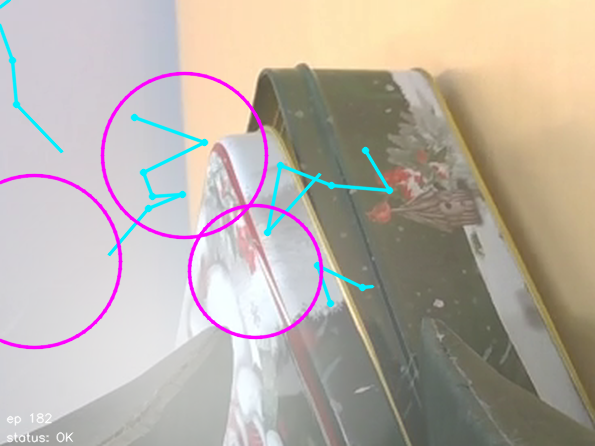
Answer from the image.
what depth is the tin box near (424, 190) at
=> About 0.168 meters from the camera.
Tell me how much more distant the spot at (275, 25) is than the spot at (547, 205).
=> Looks like 0.206 meters.
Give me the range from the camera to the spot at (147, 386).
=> I'd estimate 0.105 meters.
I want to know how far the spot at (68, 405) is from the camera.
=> Close to 0.611 meters.
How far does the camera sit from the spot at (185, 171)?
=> I'd estimate 0.649 meters.
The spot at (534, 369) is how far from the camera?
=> Close to 0.144 meters.
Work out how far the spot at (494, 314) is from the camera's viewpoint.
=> The camera is 0.151 meters from the spot at (494, 314).
